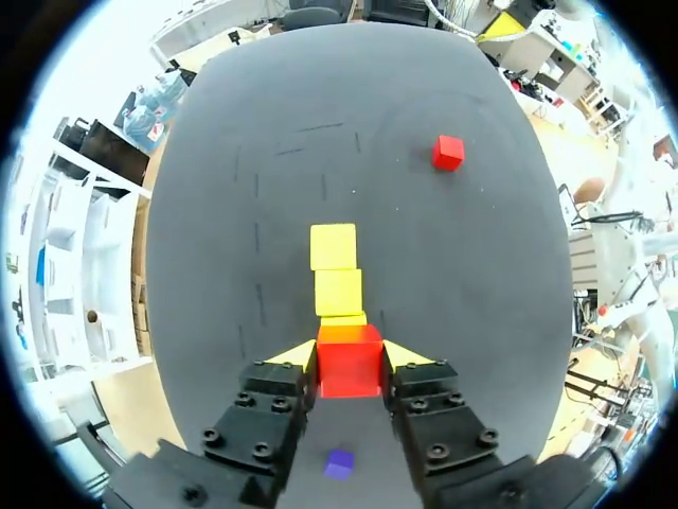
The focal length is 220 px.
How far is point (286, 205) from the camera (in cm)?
24.6
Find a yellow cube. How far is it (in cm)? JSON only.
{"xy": [333, 241], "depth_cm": 14.9}
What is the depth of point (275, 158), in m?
0.254
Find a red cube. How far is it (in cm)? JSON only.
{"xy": [448, 151], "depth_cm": 21.7}
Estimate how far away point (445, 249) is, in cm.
23.5
